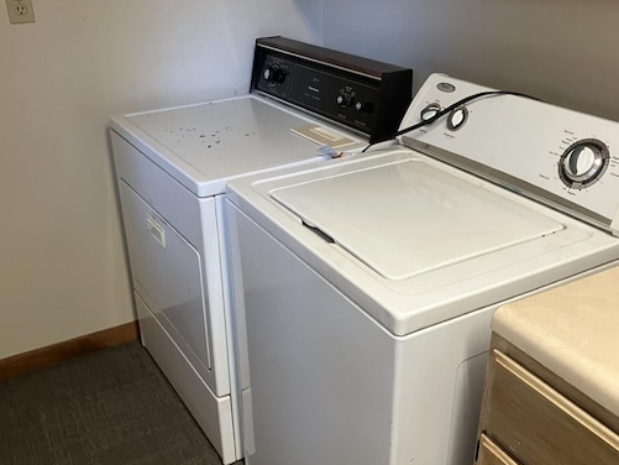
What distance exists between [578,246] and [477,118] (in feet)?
1.45

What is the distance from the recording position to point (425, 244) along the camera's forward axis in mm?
1143

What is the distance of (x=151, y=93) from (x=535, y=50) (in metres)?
1.20

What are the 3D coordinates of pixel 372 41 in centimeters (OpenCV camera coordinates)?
(21, -63, 212)

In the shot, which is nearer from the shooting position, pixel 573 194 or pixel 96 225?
pixel 573 194

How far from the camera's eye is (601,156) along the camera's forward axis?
122cm

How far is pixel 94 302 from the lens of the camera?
7.51 ft

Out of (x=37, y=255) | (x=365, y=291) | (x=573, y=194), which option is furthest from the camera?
(x=37, y=255)

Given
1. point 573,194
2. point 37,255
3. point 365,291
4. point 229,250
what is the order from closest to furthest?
point 365,291, point 573,194, point 229,250, point 37,255

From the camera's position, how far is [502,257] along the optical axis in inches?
43.2

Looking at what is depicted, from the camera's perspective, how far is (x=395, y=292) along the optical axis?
1.00m

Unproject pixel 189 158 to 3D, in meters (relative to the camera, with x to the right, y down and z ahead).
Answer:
(-0.30, -0.19, 1.63)

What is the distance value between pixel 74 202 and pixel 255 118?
0.68 metres

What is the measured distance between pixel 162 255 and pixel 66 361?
0.74 m

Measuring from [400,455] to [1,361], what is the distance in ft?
5.42

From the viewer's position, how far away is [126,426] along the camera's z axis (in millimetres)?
1982

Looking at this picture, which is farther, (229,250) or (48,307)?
(48,307)

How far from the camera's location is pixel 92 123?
6.77 feet

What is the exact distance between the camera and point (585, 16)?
4.75 ft

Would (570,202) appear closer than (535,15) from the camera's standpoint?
Yes

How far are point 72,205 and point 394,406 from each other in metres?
1.49

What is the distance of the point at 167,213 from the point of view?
173 centimetres

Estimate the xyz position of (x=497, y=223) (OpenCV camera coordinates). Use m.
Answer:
(0.35, -0.02, 1.22)
